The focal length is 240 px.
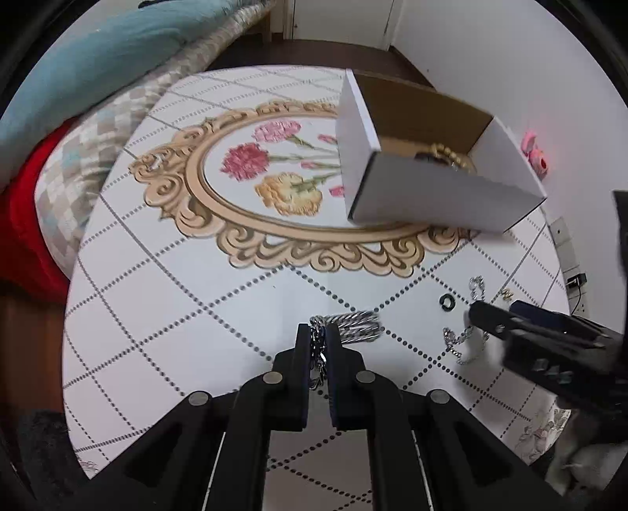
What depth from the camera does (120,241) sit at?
153 millimetres

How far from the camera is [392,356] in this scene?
14.5cm

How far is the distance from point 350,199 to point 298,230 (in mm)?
44

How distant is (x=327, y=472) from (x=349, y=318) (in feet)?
0.349

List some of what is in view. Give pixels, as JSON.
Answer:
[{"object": "thick silver chain", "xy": [357, 324]}]

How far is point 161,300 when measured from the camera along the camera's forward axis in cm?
14.2

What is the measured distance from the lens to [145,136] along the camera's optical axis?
199 millimetres

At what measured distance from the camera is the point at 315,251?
0.167 metres

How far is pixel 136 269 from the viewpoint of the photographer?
147 mm

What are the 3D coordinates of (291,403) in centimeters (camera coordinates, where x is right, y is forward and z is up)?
(-0.8, 6.7, -4.3)

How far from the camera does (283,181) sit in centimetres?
18.6

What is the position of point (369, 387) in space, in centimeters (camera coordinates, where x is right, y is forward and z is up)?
(1.7, 6.9, -3.9)

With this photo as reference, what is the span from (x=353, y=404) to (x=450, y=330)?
12.5 cm

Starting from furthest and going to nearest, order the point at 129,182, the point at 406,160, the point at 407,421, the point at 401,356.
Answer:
the point at 129,182, the point at 401,356, the point at 406,160, the point at 407,421

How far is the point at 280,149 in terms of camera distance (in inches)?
7.90

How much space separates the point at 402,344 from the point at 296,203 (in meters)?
0.128

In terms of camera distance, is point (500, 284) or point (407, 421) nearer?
point (407, 421)

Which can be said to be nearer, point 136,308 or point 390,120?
point 136,308
